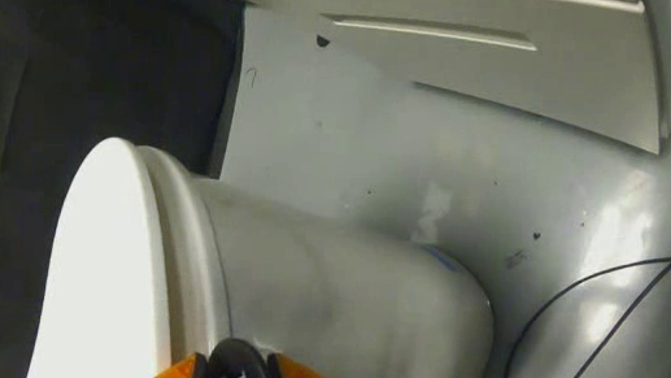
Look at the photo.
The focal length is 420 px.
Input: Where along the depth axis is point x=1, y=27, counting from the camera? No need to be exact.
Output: 0.66 m or so.
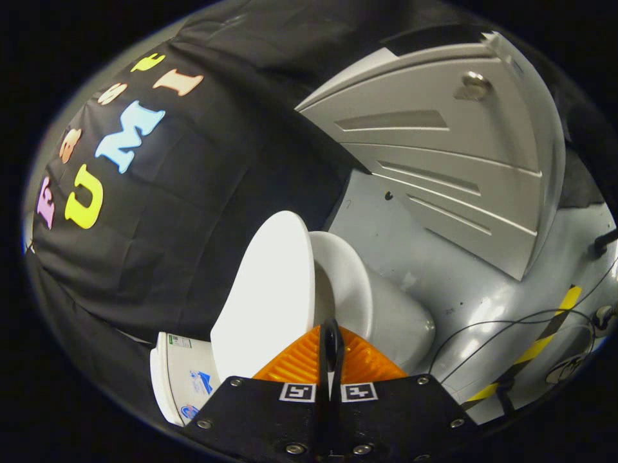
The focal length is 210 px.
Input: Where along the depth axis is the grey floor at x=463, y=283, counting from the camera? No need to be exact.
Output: 0.44 m or so.
